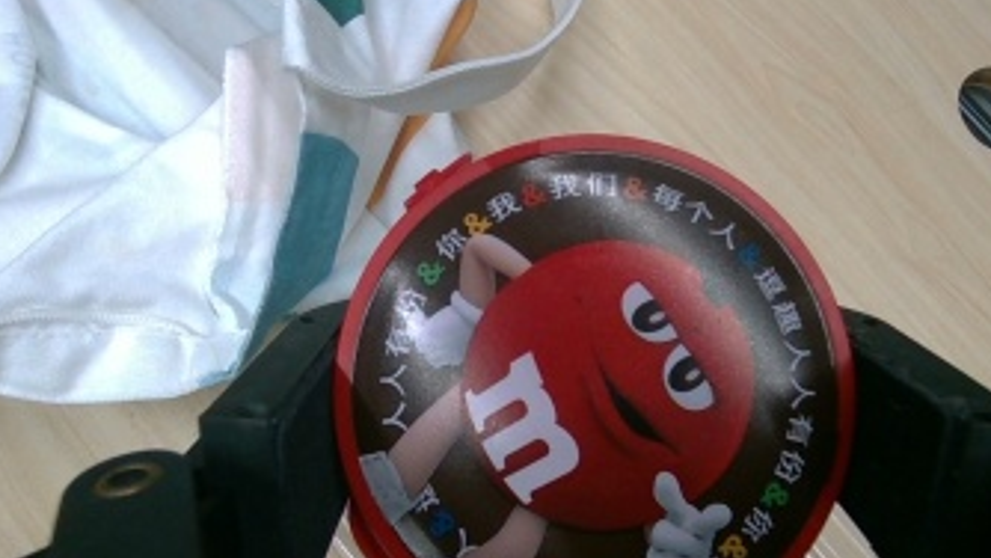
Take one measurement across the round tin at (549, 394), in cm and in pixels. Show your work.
Real span ≈ 6.2 cm
Edges: (336, 394), (850, 394)
Span in pixels = 850 − 336 = 514 px
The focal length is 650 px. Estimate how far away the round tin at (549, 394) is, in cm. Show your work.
Depth = focal length × real span / span in pixels = 650 × 6.2 / 514 = 7.8 cm
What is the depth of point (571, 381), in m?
0.077
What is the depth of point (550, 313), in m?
0.077
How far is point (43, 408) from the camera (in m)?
0.261
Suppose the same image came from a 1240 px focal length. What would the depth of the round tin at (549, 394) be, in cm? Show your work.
Depth = focal length × real span / span in pixels = 1240 × 6.2 / 514 = 15.0 cm
